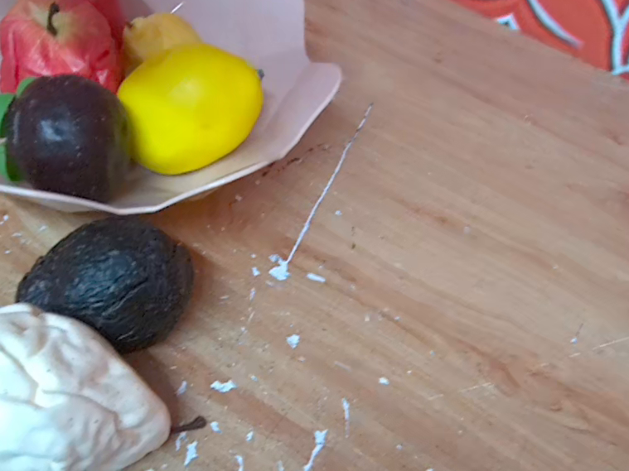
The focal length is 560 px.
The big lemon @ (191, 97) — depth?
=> 11.6 inches
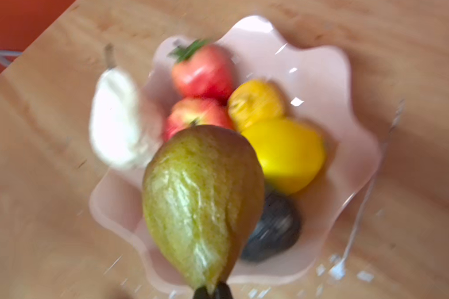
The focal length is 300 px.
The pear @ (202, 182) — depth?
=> 3.7 inches
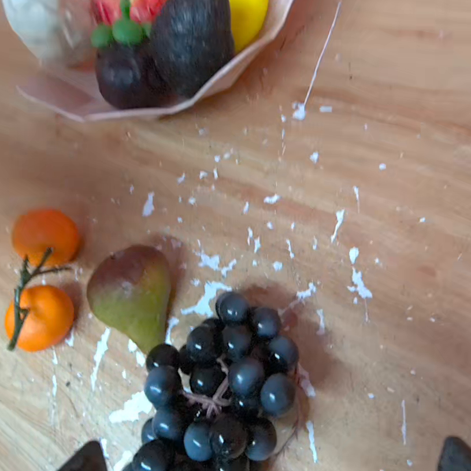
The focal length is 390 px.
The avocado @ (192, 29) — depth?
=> 9.8 inches
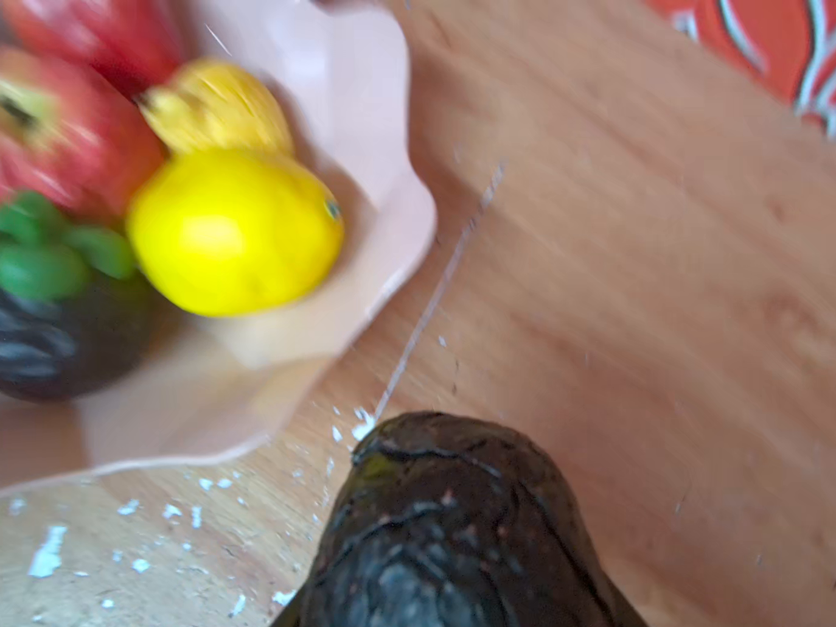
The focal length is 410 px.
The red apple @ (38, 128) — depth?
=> 5.8 inches
